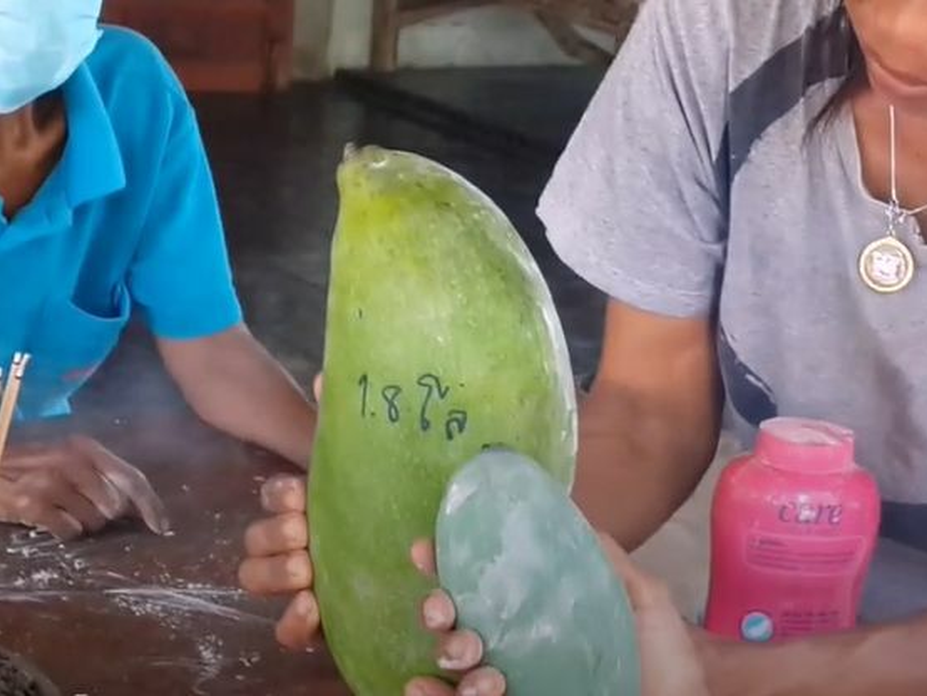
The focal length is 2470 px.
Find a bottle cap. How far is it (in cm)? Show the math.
Pixel: (805, 445)
Opposite edges: (757, 439), (852, 452)
Apparent size = sqrt((852 - 757)^2 + (452 - 439)^2) = 96 px
Physical size ≈ 6.2 cm
Depth = focal length * physical size / apparent size = 2470 * 6.2 / 96 = 159.5 cm
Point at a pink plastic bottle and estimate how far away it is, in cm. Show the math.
Pixel: (792, 534)
Opposite edges: (763, 641), (820, 422)
Apparent size = sqrt((820 - 763)^2 + (641 - 422)^2) = 226 px
Physical size ≈ 14.7 cm
Depth = focal length * physical size / apparent size = 2470 * 14.7 / 226 = 160.7 cm
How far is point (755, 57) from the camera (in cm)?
175.4
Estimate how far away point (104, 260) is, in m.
2.12
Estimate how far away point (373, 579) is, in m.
1.38
